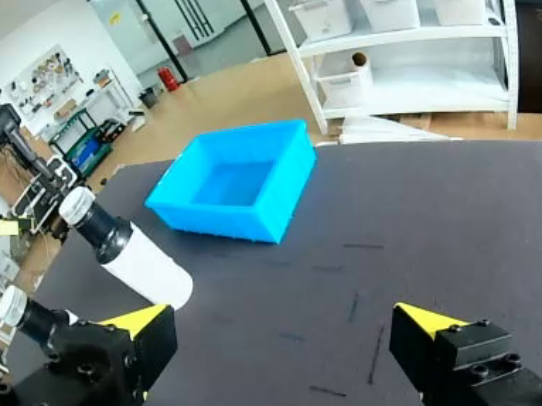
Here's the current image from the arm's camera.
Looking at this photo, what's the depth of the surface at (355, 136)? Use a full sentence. From where the picture was taken, the surface at (355, 136) is about 1.49 metres away.
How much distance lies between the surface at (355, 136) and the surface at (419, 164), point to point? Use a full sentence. The real-world distance between the surface at (355, 136) and the surface at (419, 164) is approximately 1.20 metres.
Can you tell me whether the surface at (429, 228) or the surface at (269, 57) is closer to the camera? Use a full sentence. Of the surface at (429, 228) and the surface at (269, 57), the lower depth value goes to the surface at (429, 228).
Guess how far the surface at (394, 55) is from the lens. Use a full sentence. From the lens, the surface at (394, 55) is about 1.66 metres away.
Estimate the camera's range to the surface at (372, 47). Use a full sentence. The depth at the surface at (372, 47) is 1.68 metres.
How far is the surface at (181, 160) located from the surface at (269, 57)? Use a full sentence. Between the surface at (181, 160) and the surface at (269, 57), the distance is 3.44 metres.
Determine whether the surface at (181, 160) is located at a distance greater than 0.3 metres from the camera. yes
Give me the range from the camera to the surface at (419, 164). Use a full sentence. Looking through the camera, the surface at (419, 164) is about 0.36 metres away.
